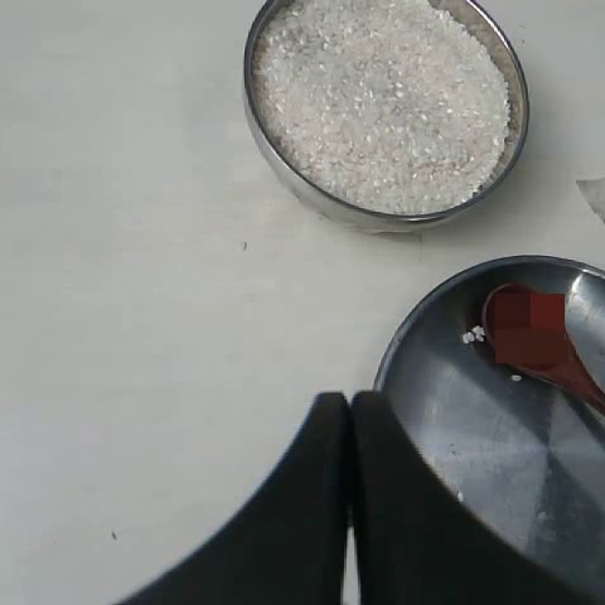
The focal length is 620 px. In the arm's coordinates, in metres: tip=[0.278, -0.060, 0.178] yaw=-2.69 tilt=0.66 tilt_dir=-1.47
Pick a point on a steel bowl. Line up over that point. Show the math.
Steel bowl: at (385, 111)
Where the gripper would land: (242, 436)
Error right in the picture ≈ 0.054 m
Error up in the picture ≈ 0.148 m
Picture right, in the arm's axes = (cos(yaw), sin(yaw)) = (cos(-2.69), sin(-2.69)) = (-0.900, -0.436)
Picture up, in the arm's axes = (-sin(yaw), cos(yaw)) = (0.436, -0.900)
Move = error right × picture right + error up × picture up = 0.054 × (-0.900, -0.436) + 0.148 × (0.436, -0.900) = (0.016, -0.157) m
Goal = tip + move = (0.278, -0.060) + (0.016, -0.157) = (0.294, -0.217) m
Length of the move = √(0.016² + (-0.157)²) = 0.158 m
Lined up before moving (within 0.02 m)? 0.158 ≥ 0.02, so no
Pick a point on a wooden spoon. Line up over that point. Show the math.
Wooden spoon: at (596, 396)
Where the gripper would land: (242, 436)
Error right in the picture ≈ 0.177 m
Error up in the picture ≈ 0.021 m
Picture right, in the arm's axes = (cos(yaw), sin(yaw)) = (cos(-2.69), sin(-2.69)) = (-0.900, -0.436)
Picture up, in the arm's axes = (-sin(yaw), cos(yaw)) = (0.436, -0.900)
Move = error right × picture right + error up × picture up = 0.177 × (-0.900, -0.436) + 0.021 × (0.436, -0.900) = (-0.150, -0.096) m
Goal = tip + move = (0.278, -0.060) + (-0.150, -0.096) = (0.128, -0.156) m
Length of the move = √((-0.150)² + (-0.096)²) = 0.178 m
Lined up before moving (within 0.02 m)? 0.178 ≥ 0.02, so no
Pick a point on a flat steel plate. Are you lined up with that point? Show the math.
Flat steel plate: at (533, 504)
Where the gripper would land: (242, 436)
Error right in the picture ≈ 0.147 m
Error up in the picture ≈ -0.032 m
Picture right, in the arm's axes = (cos(yaw), sin(yaw)) = (cos(-2.69), sin(-2.69)) = (-0.900, -0.436)
Picture up, in the arm's axes = (-sin(yaw), cos(yaw)) = (0.436, -0.900)
Move = error right × picture right + error up × picture up = 0.147 × (-0.900, -0.436) + (-0.032) × (0.436, -0.900) = (-0.146, -0.035) m
Goal = tip + move = (0.278, -0.060) + (-0.146, -0.035) = (0.132, -0.095) m
Length of the move = √((-0.146)² + (-0.035)²) = 0.150 m
Lined up (within 0.02 m)? 0.150 ≥ 0.02, so no
